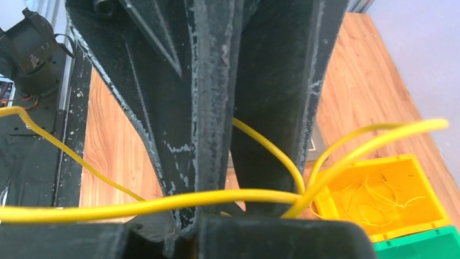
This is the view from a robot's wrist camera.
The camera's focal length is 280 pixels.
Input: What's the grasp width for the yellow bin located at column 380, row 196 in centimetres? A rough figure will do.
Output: 12
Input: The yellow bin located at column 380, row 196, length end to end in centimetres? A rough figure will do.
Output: 18
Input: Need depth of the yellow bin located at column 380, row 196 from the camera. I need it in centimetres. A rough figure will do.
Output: 51
